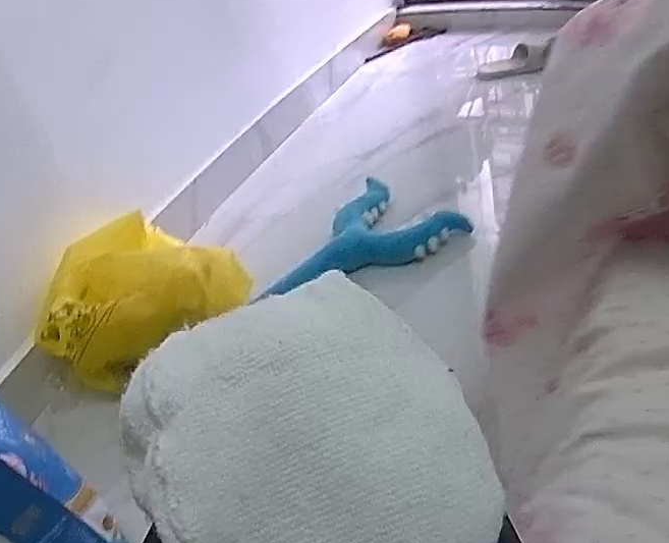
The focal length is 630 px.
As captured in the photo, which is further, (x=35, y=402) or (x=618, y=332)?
(x=35, y=402)

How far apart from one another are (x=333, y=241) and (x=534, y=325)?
72.2cm

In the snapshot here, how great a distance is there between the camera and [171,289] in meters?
0.92

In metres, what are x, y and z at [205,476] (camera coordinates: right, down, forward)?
(-0.020, 0.031, 0.090)

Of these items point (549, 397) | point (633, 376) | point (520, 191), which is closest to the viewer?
point (633, 376)

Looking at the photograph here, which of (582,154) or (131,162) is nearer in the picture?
(582,154)

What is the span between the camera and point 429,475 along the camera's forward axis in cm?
9.4

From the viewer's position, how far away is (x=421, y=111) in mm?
1528

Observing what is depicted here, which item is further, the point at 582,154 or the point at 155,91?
the point at 155,91

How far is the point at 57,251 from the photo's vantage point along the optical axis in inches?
39.56

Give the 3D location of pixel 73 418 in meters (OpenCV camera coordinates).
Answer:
(-0.423, 0.229, 0.931)

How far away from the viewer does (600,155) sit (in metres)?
0.26

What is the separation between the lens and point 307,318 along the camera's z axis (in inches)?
4.27

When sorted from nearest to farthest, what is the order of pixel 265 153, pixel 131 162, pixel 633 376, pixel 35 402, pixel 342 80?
1. pixel 633 376
2. pixel 35 402
3. pixel 131 162
4. pixel 265 153
5. pixel 342 80

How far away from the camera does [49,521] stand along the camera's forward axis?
0.61 metres

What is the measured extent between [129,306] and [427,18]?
1.66 metres

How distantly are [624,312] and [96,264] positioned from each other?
0.85m

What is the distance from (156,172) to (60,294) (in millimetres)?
384

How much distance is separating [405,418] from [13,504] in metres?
0.63

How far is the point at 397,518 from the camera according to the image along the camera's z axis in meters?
0.09

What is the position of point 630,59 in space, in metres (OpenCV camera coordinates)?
(0.122, -0.091, 0.230)

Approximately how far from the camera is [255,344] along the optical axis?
103mm

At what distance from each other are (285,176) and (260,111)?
0.21 metres
